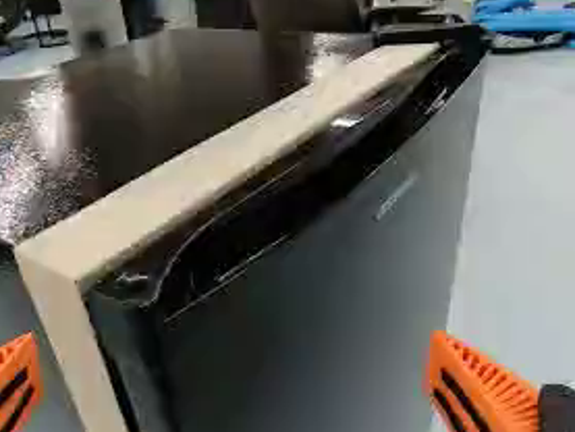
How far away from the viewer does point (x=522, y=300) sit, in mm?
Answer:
1360 millimeters
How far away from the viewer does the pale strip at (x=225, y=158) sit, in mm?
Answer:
284 millimeters
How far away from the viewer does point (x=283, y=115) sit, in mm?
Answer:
345 millimeters
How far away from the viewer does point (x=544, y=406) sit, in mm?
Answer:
132 millimeters
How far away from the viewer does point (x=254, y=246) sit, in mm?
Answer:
237 millimeters
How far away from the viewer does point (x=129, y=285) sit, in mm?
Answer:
190 millimeters
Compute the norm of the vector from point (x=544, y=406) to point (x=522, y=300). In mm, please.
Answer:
1354 millimeters
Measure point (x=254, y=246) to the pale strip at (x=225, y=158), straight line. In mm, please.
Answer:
69 millimeters
